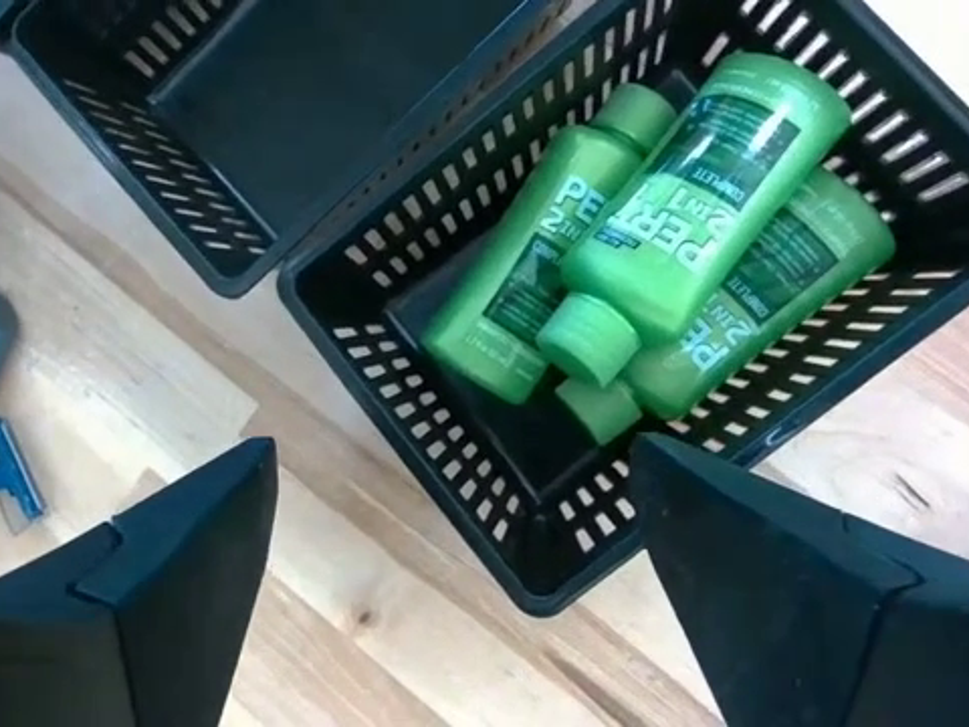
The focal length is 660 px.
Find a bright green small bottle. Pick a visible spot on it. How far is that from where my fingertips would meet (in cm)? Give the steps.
Where the fingertips would meet: pixel (470, 476), depth: about 10.9 cm
Bright green small bottle: pixel (824, 243), depth: about 17.5 cm
Ahead = object depth - fingertip depth = 17.5 - 10.9 = 6.6 cm
Right of the fingertips: about 10.1 cm
Down from the fingertips: about -5.1 cm
Straight-line distance = sqrt(ahead^2 + right^2 + down^2) = sqrt(6.6^2 + 10.1^2 + (-5.1)^2) = 13.1 cm
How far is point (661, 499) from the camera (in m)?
0.10
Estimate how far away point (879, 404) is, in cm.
19.8
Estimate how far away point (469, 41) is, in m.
0.22
